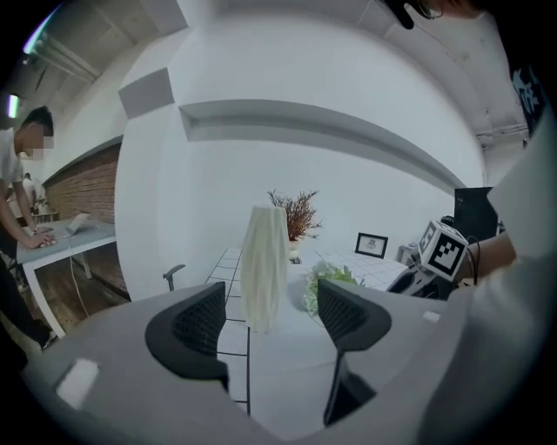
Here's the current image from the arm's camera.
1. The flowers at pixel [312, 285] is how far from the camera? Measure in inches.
10.2in
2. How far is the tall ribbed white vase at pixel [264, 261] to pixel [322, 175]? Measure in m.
0.690m
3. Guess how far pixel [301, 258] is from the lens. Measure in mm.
530mm
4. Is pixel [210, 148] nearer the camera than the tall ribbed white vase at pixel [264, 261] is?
no
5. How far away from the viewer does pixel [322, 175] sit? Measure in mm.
709mm
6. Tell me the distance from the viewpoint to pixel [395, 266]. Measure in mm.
443mm
